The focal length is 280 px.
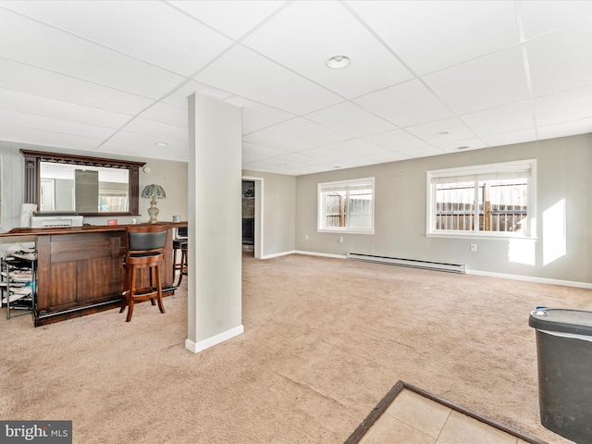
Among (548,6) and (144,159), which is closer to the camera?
(548,6)

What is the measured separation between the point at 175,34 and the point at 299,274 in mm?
4393

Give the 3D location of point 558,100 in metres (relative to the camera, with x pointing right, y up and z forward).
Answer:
(2.63, 1.22, 2.77)

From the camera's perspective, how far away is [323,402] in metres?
1.76

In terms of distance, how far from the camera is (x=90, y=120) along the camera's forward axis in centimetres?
319

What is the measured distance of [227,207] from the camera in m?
2.62

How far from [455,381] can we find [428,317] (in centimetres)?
123

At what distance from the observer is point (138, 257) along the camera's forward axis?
314cm

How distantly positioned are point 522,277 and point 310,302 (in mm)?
3731

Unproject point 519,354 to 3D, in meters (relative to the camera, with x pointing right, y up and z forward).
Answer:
(1.89, -1.12, 2.33)

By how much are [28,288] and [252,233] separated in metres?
5.37

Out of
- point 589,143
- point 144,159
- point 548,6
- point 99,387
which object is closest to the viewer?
point 548,6

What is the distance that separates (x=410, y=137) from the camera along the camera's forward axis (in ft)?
13.3

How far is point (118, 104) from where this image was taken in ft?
8.86

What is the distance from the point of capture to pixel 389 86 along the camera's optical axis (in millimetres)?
2395

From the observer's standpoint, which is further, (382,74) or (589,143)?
(589,143)

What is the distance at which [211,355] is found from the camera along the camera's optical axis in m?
2.34

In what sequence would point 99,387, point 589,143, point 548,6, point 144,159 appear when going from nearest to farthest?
1. point 548,6
2. point 99,387
3. point 589,143
4. point 144,159

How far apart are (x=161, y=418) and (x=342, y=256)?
5.81 metres

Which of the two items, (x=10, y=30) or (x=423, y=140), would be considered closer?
(x=10, y=30)

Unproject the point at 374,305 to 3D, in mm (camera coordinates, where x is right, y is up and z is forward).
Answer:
(1009, -1080, 3562)

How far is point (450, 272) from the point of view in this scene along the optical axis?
5.34m

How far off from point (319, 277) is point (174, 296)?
245 centimetres
